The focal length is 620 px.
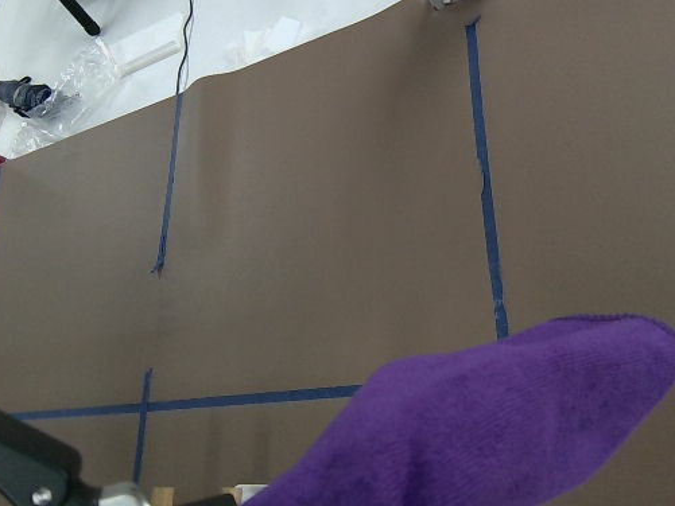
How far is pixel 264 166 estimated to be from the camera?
70.3 cm

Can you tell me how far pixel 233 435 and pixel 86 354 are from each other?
0.260 metres

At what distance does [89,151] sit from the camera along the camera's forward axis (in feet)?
2.953

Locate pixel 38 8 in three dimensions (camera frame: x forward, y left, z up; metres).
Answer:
(1.371, 0.663, 0.542)

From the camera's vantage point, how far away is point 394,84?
636 millimetres

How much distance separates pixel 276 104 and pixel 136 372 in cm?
34.5

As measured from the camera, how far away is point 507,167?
540 mm

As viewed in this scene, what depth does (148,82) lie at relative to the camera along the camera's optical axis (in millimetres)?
1052

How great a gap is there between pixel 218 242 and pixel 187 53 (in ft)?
1.512

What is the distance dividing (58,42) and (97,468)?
0.931 m

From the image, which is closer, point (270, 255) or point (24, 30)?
point (270, 255)

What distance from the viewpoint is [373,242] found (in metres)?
0.593

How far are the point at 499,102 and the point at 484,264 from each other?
154mm

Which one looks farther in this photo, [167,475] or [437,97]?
[167,475]

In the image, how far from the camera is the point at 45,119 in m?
1.157

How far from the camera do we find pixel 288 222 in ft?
2.159

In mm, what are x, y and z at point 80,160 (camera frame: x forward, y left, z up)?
(904, 371, 134)

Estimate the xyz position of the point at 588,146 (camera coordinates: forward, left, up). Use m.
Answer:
(0.507, -0.207, 0.089)

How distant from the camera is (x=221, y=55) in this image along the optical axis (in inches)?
38.14

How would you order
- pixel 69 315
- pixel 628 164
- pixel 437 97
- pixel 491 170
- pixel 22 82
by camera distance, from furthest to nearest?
1. pixel 22 82
2. pixel 69 315
3. pixel 437 97
4. pixel 491 170
5. pixel 628 164

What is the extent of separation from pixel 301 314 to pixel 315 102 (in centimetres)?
23.9

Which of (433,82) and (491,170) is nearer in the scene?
(491,170)

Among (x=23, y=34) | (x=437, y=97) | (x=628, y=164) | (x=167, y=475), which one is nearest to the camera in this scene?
(x=628, y=164)
